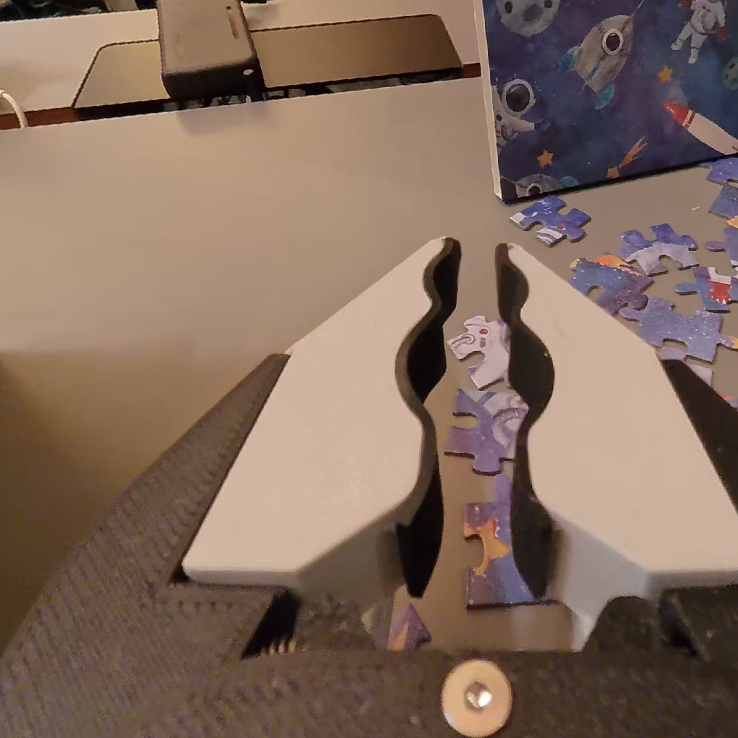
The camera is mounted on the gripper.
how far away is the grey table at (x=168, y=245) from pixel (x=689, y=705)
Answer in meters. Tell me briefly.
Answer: Roughly 0.297 m in a straight line.
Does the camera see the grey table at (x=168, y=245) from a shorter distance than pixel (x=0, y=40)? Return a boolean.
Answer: True
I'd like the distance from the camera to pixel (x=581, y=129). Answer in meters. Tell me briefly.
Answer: Somewhere near 0.267 m.
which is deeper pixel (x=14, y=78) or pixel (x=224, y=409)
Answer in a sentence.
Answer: It would be pixel (x=14, y=78).
